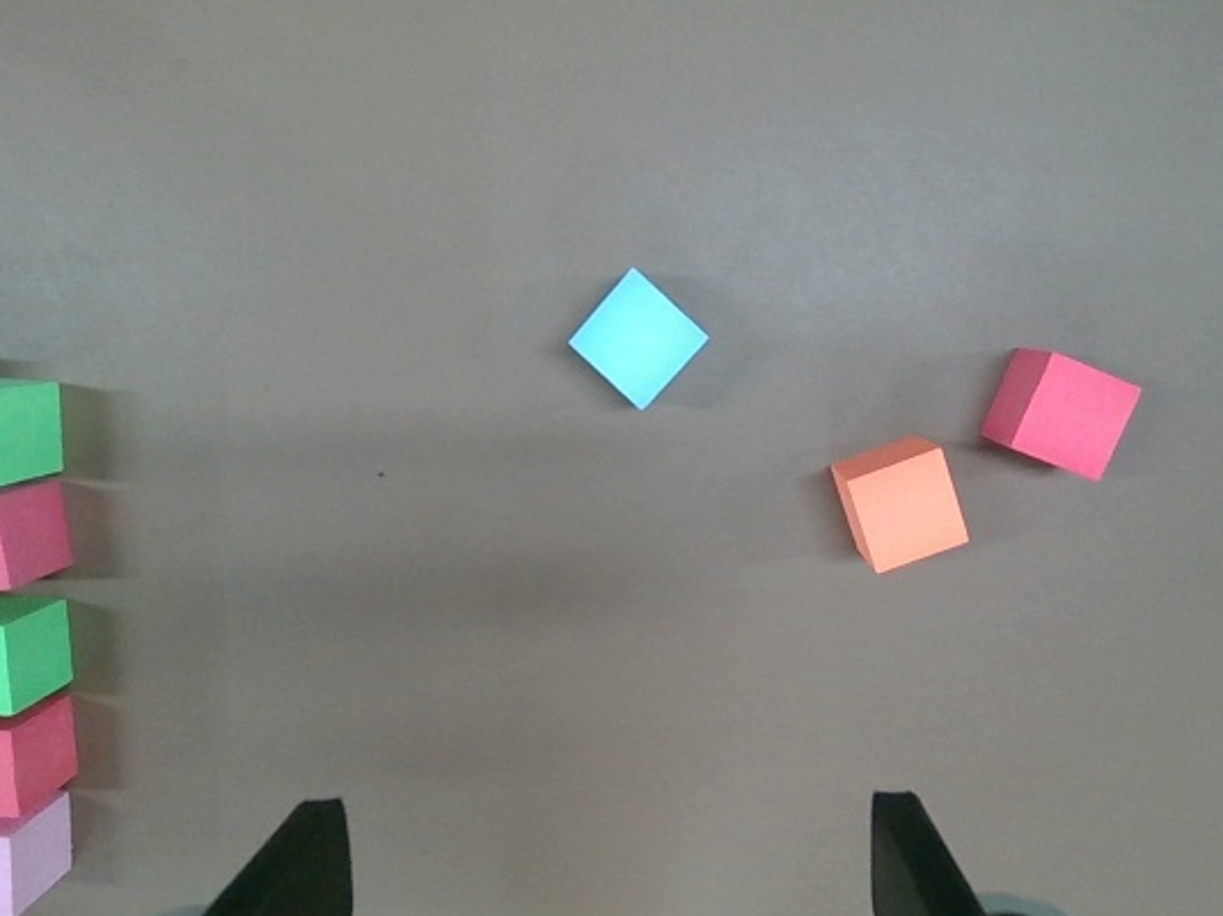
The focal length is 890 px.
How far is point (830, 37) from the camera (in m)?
0.545
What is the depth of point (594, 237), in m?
0.566
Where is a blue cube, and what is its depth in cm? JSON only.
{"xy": [635, 337], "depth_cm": 52.2}
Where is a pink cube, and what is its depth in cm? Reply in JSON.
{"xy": [1059, 411], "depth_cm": 53.1}
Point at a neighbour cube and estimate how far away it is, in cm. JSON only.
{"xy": [896, 486], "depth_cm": 53.6}
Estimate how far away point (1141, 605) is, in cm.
61.2
